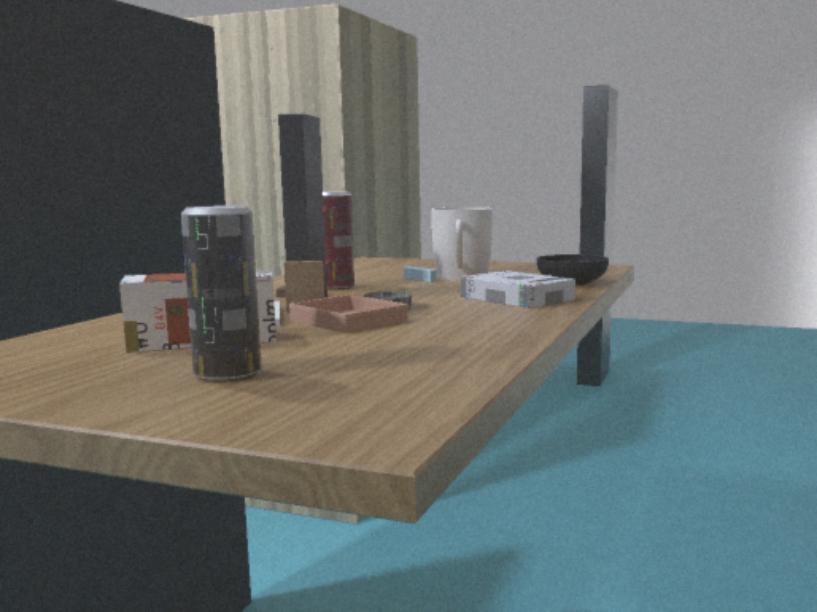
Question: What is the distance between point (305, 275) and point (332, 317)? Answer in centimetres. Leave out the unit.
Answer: 12.8

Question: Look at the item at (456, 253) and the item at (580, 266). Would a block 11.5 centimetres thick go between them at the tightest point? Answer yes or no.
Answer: no

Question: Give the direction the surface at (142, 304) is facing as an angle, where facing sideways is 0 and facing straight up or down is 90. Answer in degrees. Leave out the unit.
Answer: 0

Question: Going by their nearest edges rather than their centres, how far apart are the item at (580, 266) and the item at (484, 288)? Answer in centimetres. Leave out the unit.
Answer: 6.2

